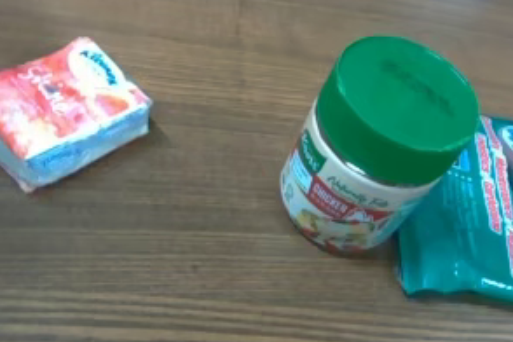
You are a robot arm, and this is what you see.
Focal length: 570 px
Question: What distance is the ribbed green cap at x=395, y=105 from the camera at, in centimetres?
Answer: 22.9 cm

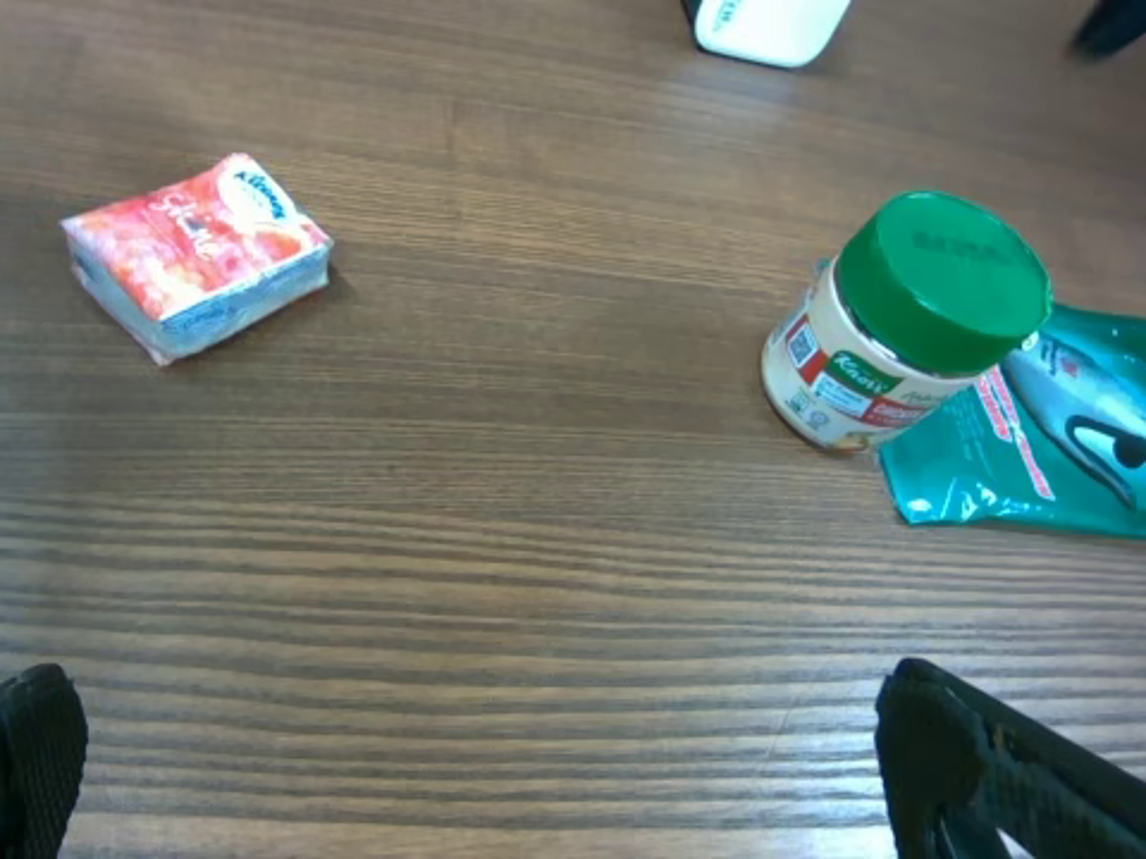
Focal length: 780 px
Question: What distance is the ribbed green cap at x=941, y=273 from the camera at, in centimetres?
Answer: 25.6 cm

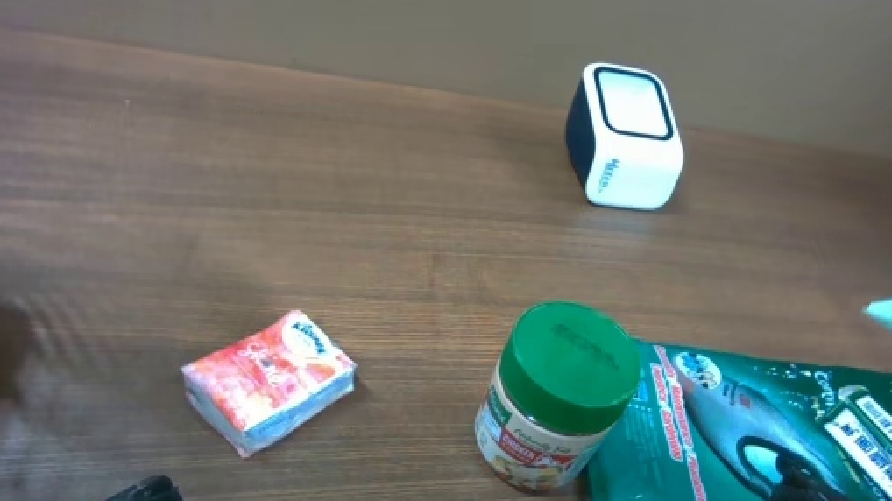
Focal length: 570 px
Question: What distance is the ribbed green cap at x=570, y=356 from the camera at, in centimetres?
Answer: 27.1 cm

